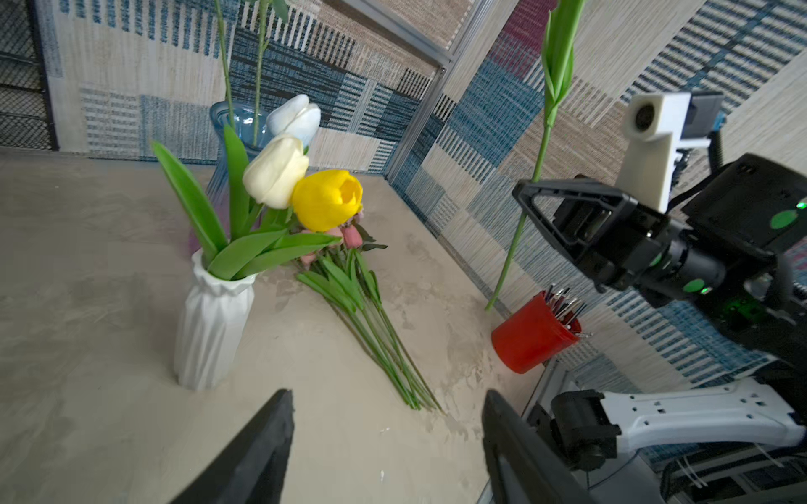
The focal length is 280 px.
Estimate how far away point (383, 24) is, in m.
0.617
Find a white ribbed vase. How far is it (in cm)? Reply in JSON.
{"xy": [214, 316], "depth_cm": 24.5}
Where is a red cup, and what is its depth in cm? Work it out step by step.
Location: (531, 337)
Edge pixels: (503, 361), (556, 318)
Apparent size = sqrt((556 - 503)**2 + (361 - 318)**2) = 68 px
Physical size ~ 14.6 cm
Distance from the camera = focal length * physical size / apparent size = 280 * 14.6 / 68 = 60.1 cm
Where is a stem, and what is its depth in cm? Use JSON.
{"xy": [494, 296], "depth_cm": 45.8}
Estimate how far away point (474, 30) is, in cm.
77.6
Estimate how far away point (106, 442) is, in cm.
26.4
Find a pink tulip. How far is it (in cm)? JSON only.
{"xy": [354, 240], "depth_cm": 53.5}
